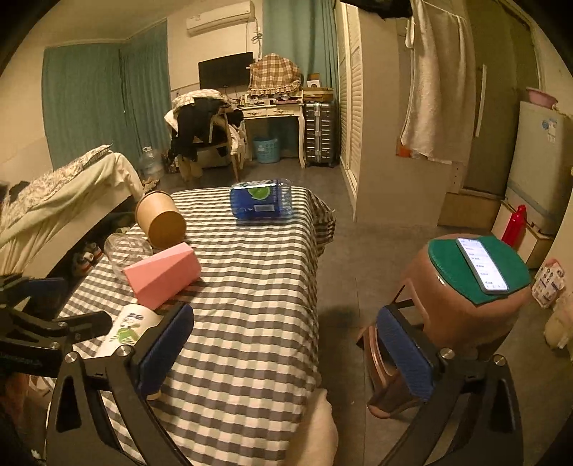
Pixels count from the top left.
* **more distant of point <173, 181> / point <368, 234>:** point <173, 181>
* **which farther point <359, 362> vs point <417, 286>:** point <359, 362>
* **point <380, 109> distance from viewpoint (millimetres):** 922
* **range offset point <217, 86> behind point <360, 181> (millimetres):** 975
